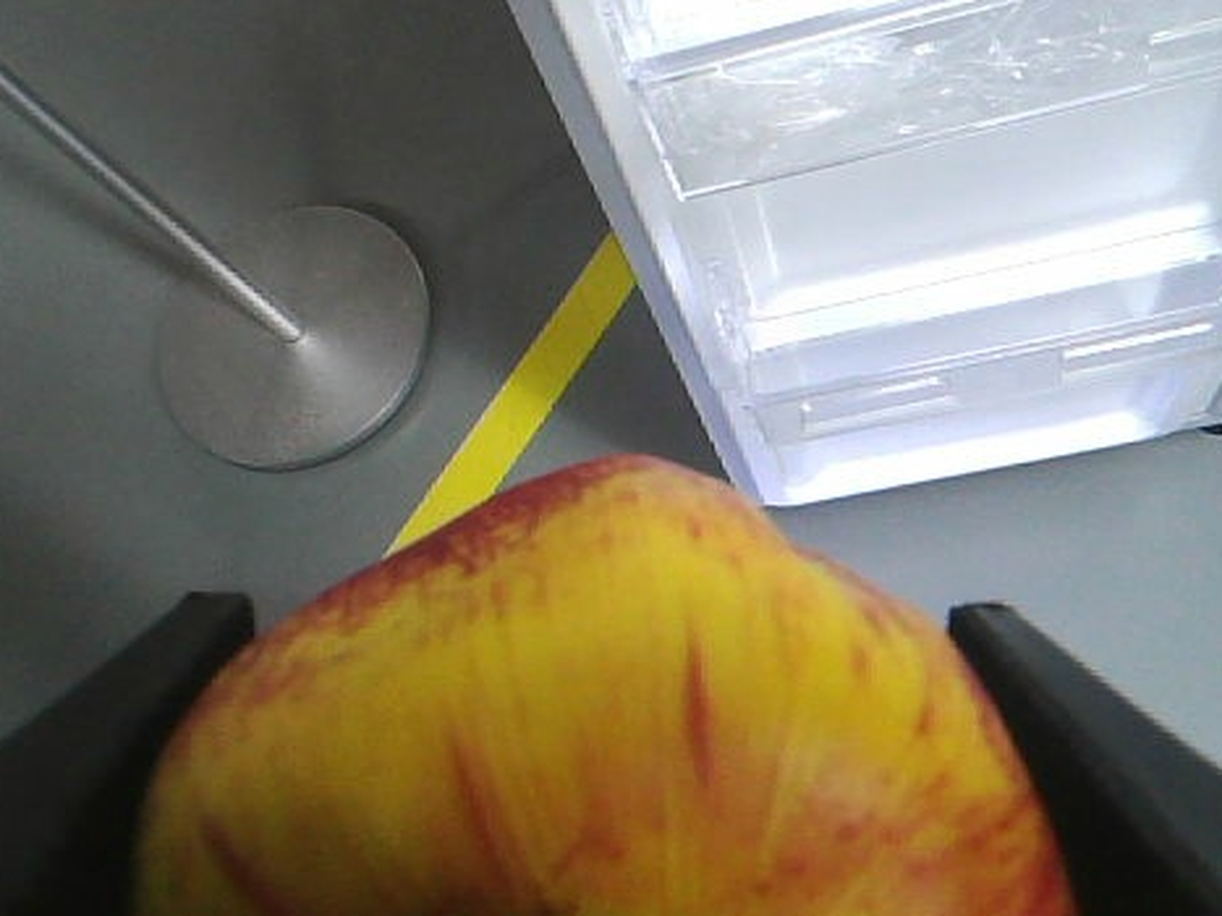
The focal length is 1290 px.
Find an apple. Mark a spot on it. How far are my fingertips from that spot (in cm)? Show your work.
Where the fingertips would meet: pixel (606, 693), depth ≈ 12.0 cm
Apple: pixel (605, 765), depth ≈ 8.1 cm
Forward = object depth - fingertip depth = 8.1 - 12.0 = -3.9 cm
Right of the fingertips ≈ 0.0 cm
Down from the fingertips ≈ -0.5 cm
Total distance = √(forward² + right² + down²) = √((-3.9)² + 0.0² + (-0.5)²) = 3.9 cm
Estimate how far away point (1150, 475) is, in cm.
106.6
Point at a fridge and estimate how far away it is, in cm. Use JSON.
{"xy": [1008, 111], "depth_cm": 42.7}
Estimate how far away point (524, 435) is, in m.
1.199
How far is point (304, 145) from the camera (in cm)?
139.1
